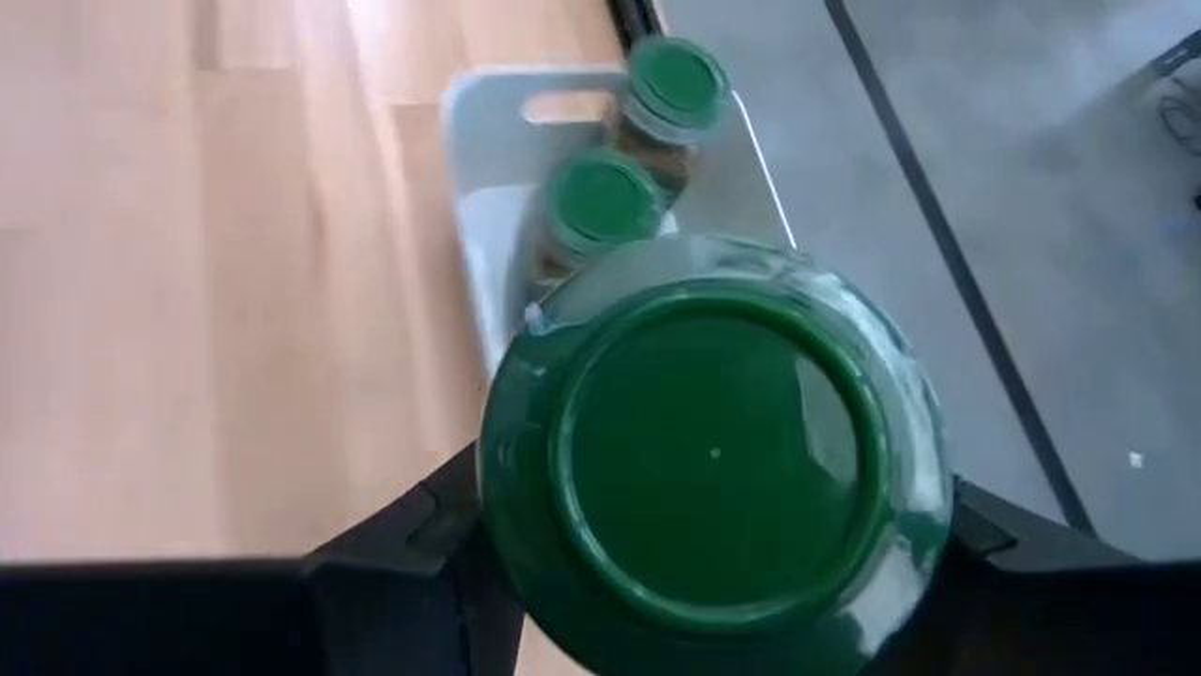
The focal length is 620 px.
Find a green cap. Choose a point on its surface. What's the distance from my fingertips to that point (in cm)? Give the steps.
Where the fingertips would meet: at (660, 441), depth ~ 10.9 cm
Green cap: at (678, 76), depth ~ 24.8 cm
Ahead = object depth - fingertip depth = 24.8 - 10.9 = 13.9 cm
Right of the fingertips ~ 2.1 cm
Down from the fingertips ~ -12.4 cm
Distance = sqrt(ahead**2 + right**2 + down**2) = sqrt(13.9**2 + 2.1**2 + (-12.4)**2) = 18.7 cm
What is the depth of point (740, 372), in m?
0.065
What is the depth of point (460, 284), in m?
0.311
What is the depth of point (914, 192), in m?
1.692
